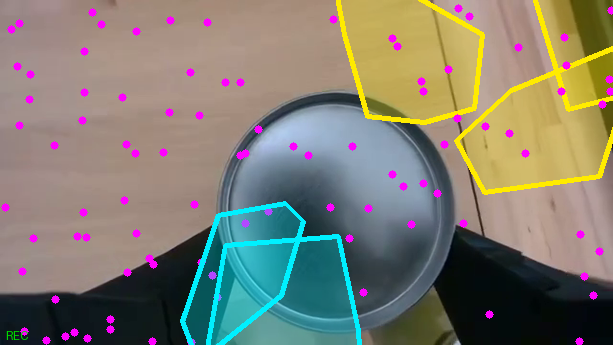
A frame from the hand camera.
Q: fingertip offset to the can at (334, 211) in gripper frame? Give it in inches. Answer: 0.1 to the left, 0.5 up, 0.5 back
